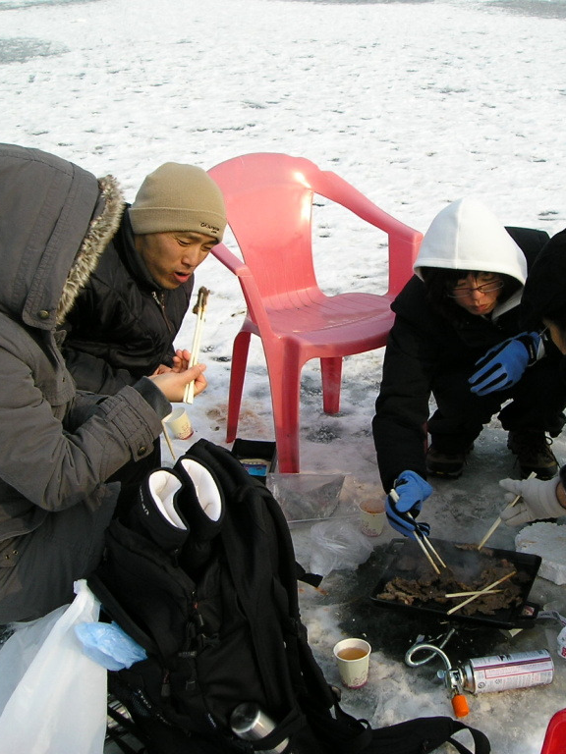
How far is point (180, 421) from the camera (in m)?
3.15
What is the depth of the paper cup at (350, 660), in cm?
214.6
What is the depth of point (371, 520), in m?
2.74
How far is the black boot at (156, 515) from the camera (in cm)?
173.4
